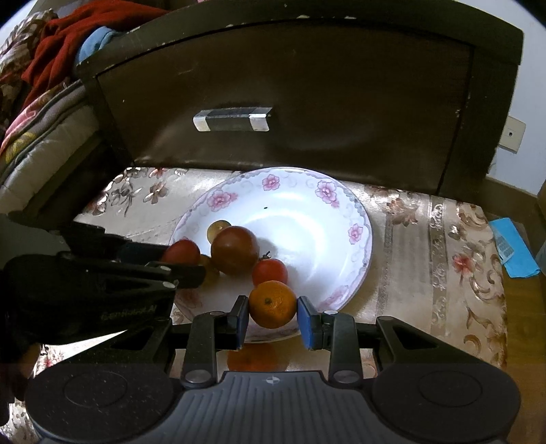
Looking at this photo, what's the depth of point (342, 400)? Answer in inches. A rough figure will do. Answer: roughly 2 inches
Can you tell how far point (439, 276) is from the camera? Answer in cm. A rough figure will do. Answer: roughly 19 centimeters
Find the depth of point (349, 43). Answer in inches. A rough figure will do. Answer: roughly 6 inches
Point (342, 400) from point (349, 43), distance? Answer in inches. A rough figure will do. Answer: roughly 9 inches
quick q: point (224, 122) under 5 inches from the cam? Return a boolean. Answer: false
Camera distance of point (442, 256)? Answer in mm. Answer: roughly 200 millimeters
